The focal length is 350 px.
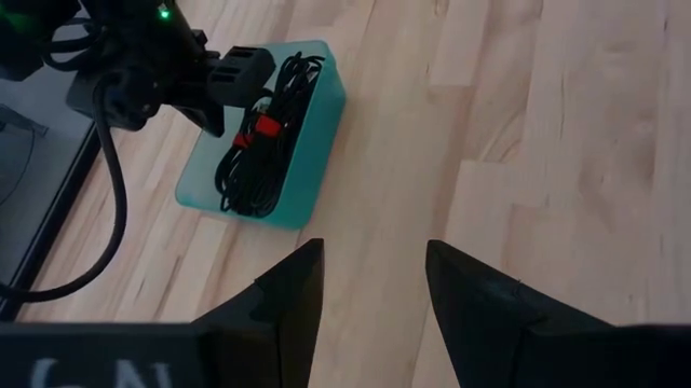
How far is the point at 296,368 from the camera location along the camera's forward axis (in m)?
0.073

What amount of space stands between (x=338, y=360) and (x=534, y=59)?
1.123 ft

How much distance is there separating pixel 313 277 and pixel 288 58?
0.338 meters

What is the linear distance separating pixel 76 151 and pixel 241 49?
1.335ft

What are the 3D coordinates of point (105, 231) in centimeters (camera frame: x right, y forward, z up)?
(-33.3, 47.5, -4.6)

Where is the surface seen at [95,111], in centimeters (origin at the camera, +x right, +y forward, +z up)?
(-18.4, 25.3, 6.3)

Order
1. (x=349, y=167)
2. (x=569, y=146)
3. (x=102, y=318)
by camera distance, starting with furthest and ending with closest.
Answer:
(x=102, y=318), (x=349, y=167), (x=569, y=146)

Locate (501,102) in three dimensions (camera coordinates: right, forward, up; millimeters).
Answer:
(149, 338, 92)

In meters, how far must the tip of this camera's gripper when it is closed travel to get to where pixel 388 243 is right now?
0.231

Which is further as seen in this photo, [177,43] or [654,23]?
[654,23]

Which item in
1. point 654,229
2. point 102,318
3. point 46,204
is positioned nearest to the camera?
point 654,229

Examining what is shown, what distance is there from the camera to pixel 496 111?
338mm

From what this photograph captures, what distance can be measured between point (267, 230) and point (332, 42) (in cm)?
24.8

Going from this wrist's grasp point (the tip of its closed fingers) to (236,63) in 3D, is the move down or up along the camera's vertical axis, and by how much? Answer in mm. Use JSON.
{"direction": "up", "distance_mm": 130}

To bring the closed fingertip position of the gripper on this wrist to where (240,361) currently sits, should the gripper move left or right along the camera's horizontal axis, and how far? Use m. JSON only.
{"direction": "left", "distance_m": 0.023}

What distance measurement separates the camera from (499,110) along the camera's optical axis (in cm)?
33.6

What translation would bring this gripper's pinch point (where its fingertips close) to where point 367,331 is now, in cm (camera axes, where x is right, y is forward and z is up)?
(0.8, 20.8, -10.3)

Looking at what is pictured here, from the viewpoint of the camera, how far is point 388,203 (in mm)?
350

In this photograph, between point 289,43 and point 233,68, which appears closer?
point 233,68

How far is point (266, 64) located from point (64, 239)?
0.434m

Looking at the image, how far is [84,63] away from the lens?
10.02 inches

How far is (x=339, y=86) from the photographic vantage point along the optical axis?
384 mm

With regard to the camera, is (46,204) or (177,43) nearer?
(177,43)

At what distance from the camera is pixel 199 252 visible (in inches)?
16.09

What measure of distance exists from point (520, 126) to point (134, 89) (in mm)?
327

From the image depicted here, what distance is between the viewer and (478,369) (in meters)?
0.076

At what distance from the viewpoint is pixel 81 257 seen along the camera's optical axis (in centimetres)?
47.4
